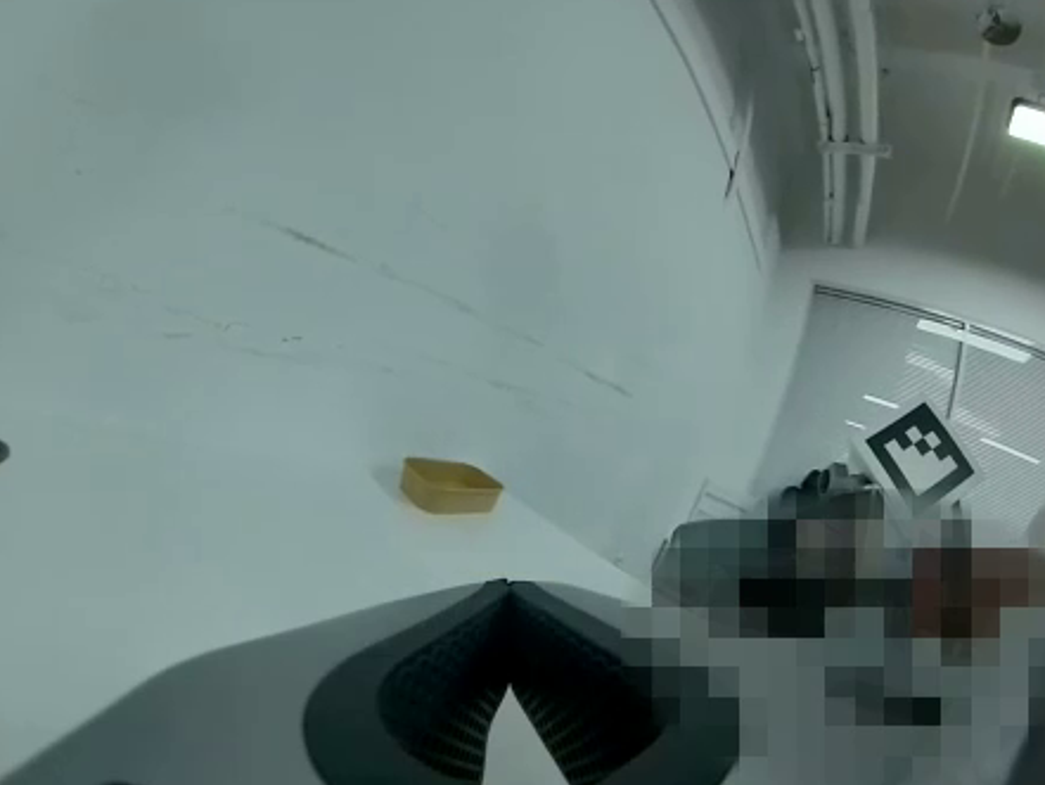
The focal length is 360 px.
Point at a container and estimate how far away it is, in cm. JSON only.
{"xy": [463, 496], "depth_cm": 55.7}
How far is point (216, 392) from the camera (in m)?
0.393
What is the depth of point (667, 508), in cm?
192.6
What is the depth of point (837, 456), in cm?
196.0
